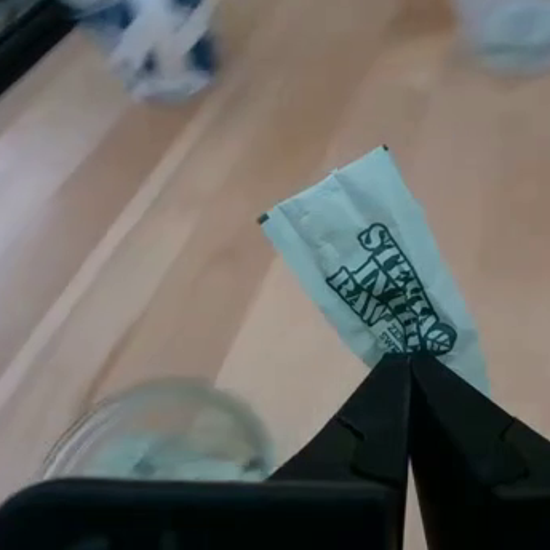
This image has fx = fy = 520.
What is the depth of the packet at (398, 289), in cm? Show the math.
True span ≈ 2.6 cm
Edges: (334, 327), (445, 263)
Span in pixels = √((445 − 334)² + (327 − 263)²) = 128 px
Distance = focal length × true span / span in pixels = 520 × 2.6 / 128 = 10.6 cm
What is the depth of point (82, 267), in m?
0.255
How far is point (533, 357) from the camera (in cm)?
21.2
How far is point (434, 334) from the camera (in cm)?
10.5
